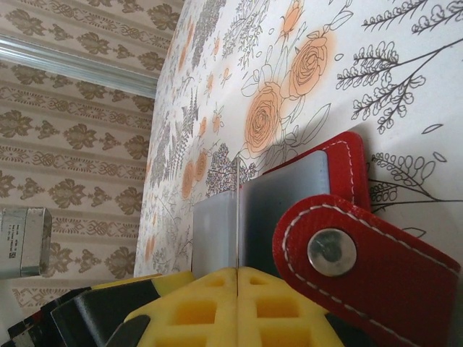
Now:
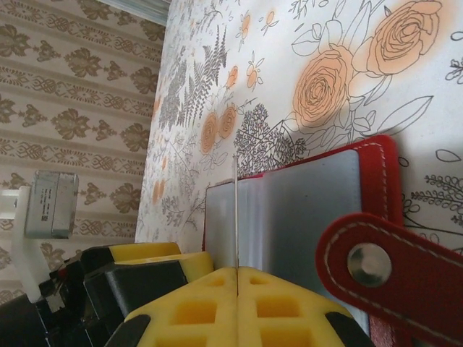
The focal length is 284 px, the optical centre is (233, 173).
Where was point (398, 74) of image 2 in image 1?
[309, 93]
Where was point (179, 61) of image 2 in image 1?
[164, 125]
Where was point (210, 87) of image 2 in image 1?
[187, 140]
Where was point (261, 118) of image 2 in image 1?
[224, 154]
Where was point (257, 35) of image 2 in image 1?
[218, 88]
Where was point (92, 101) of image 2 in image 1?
[88, 170]
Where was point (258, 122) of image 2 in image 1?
[222, 159]
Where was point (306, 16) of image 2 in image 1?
[249, 66]
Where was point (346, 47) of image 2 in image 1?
[275, 82]
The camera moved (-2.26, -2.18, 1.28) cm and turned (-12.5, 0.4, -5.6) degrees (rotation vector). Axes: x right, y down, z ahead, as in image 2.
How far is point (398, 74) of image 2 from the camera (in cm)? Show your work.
In image 1: (309, 93)
Lens distortion: small
Corrected for the turn = (309, 93) rotated by (12.5, -0.4, 5.6) degrees = (325, 30)
Shift in x = 325 - 398 = -73 px
Pixels from centre = 325 - 233 = 92 px
Depth = (focal length * move right - pixels from centre * move ahead) / shift = (284 * (-2.26) - 92 * 1.28) / (-73) = (-641.84 - 117.76) / (-73) = -759.6 / (-73) = 10.4 cm
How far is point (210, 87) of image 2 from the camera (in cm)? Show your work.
In image 1: (187, 140)
Lens distortion: small
Corrected for the turn = (187, 140) rotated by (12.5, -0.4, 5.6) degrees = (189, 70)
Shift in x = 189 - 210 = -21 px
Pixels from centre = 189 - 233 = -44 px
Depth = (focal length * move right - pixels from centre * move ahead) / shift = (284 * (-2.26) - (-44) * 1.28) / (-21) = (-641.84 - (-56.32)) / (-21) = -585.52 / (-21) = 27.9 cm
